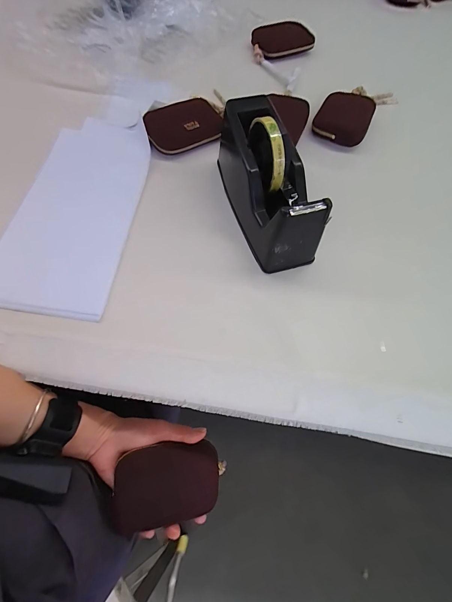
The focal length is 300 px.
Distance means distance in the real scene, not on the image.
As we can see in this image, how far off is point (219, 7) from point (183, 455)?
80.3 centimetres

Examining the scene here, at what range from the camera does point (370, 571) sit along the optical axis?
84.1 centimetres

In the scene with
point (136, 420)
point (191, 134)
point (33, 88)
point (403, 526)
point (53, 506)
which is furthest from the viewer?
point (403, 526)

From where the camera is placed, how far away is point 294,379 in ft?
1.029

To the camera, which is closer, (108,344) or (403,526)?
(108,344)

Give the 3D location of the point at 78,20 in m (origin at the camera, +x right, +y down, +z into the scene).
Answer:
(-0.281, -0.536, 0.572)

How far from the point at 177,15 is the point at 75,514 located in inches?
32.39

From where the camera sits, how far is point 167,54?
0.572 m

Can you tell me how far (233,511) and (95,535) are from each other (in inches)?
29.40

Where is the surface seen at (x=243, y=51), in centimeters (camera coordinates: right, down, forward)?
(3.4, -47.8, 57.3)

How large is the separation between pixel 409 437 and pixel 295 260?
8.49 inches

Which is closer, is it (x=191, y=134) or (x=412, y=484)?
(x=191, y=134)

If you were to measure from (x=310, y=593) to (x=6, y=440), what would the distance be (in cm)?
96.2

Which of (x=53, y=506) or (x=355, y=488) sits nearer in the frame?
(x=53, y=506)

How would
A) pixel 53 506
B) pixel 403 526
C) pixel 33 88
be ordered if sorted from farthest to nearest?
pixel 403 526
pixel 33 88
pixel 53 506

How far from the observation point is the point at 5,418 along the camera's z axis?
27.7 centimetres

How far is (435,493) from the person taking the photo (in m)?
0.860

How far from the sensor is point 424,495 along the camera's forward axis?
86.9 cm

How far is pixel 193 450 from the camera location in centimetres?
35.0

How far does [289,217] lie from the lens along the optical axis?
0.964 ft

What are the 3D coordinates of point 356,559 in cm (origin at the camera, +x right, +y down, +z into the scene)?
(37.5, 74.1, 85.8)

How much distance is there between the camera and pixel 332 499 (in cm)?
94.0

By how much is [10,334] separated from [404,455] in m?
1.062
